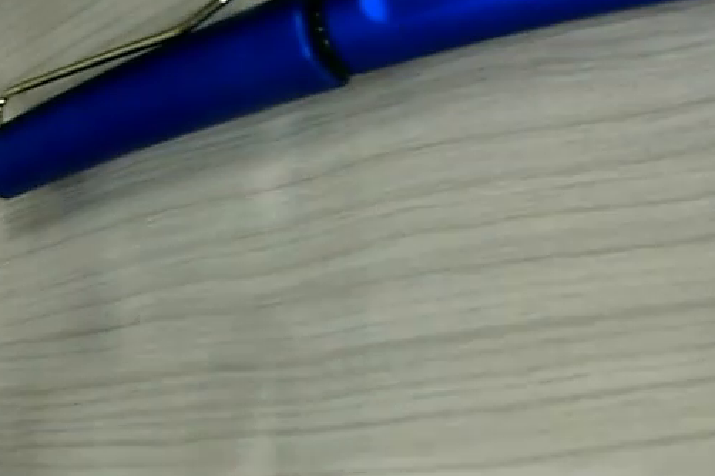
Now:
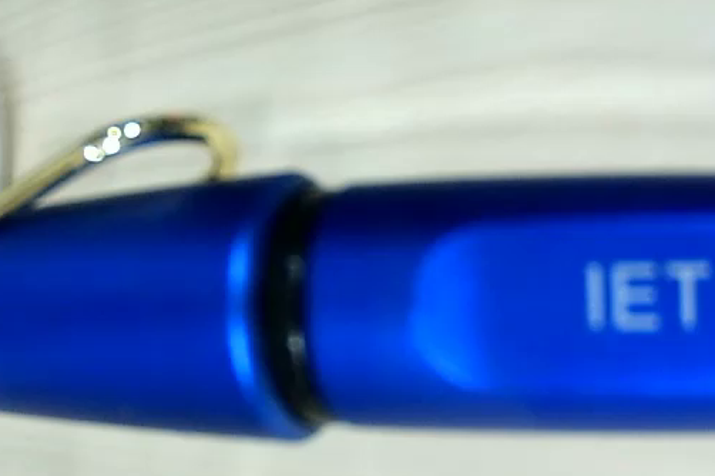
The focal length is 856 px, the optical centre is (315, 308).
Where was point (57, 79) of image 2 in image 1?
out of view
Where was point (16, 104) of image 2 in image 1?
out of view
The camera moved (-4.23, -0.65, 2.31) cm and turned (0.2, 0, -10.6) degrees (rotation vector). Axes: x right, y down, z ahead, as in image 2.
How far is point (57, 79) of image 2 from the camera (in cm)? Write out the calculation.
Same point in image 1: out of view, so can't triangulate
Estimated depth ≈ 14.1 cm
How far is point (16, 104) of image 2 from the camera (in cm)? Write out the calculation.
Same point in image 1: out of view, so can't triangulate
Estimated depth ≈ 14.6 cm
